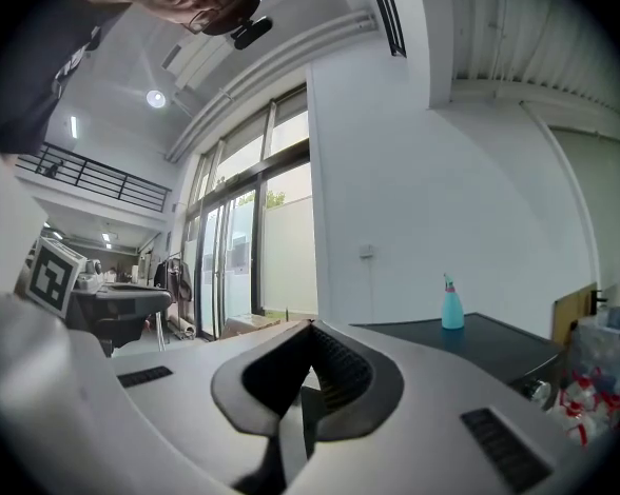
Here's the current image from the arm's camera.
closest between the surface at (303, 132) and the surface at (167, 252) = surface at (303, 132)
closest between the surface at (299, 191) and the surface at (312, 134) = surface at (312, 134)
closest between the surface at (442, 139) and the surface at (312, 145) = surface at (442, 139)
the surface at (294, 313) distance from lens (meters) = 1.6
